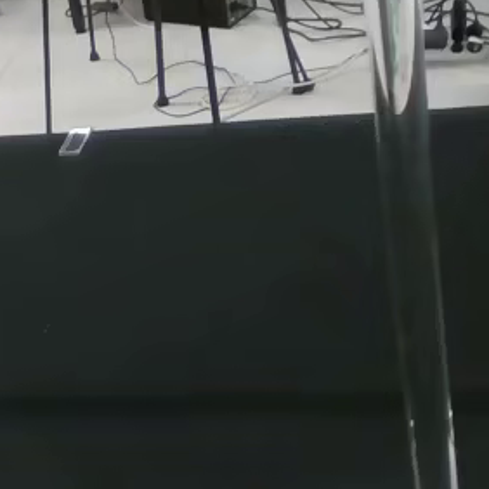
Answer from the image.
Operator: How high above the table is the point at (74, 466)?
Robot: 0 cm.
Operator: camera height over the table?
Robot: 38 cm.
